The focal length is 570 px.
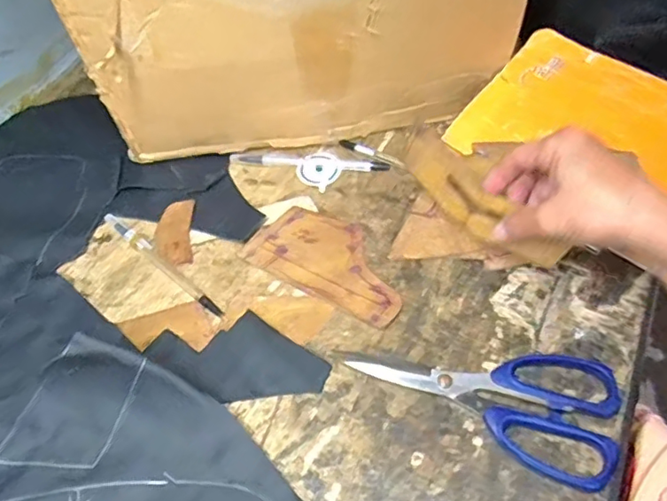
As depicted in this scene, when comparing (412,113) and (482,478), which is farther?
(412,113)

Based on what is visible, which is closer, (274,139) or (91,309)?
(91,309)

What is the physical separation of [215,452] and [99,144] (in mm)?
329

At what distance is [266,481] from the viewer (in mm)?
365

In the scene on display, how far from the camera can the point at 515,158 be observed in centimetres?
38.9

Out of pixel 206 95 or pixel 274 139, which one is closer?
pixel 206 95

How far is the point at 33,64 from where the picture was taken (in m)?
0.61

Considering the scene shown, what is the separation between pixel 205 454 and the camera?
14.74 inches

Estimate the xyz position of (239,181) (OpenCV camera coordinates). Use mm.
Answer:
(-87, -63, 528)

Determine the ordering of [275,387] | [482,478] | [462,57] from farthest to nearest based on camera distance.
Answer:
[462,57] > [275,387] > [482,478]

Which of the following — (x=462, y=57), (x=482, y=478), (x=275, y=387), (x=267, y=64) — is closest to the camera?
(x=482, y=478)

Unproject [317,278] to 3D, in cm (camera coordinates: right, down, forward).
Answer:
(-1.3, 2.3, 45.5)

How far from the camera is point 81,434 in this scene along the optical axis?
1.256 ft

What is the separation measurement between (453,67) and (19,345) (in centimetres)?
42.0

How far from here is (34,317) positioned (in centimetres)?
45.2

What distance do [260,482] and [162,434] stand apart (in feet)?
0.24

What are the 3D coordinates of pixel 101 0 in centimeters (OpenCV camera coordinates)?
(-15.5, -16.6, 38.4)

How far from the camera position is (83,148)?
1.810 feet

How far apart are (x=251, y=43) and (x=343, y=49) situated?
7.1 centimetres

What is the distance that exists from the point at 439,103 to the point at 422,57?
0.187ft

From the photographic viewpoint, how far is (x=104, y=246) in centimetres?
49.0

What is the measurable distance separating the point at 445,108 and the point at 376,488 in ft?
1.11

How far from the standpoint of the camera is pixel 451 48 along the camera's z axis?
0.49 metres
